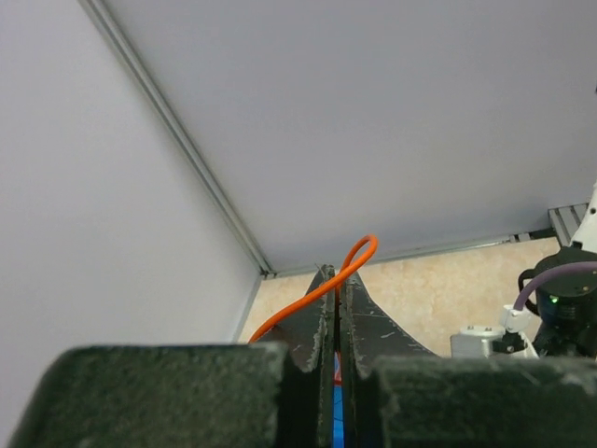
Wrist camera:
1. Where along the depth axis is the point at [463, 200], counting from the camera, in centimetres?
around 86.2 cm
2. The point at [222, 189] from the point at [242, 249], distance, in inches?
around 7.0 in
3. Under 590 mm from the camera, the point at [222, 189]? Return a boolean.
false
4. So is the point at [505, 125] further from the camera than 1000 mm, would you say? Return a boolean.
false
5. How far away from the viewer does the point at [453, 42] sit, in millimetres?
around 671 mm
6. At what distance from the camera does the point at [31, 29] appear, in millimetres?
around 674 mm
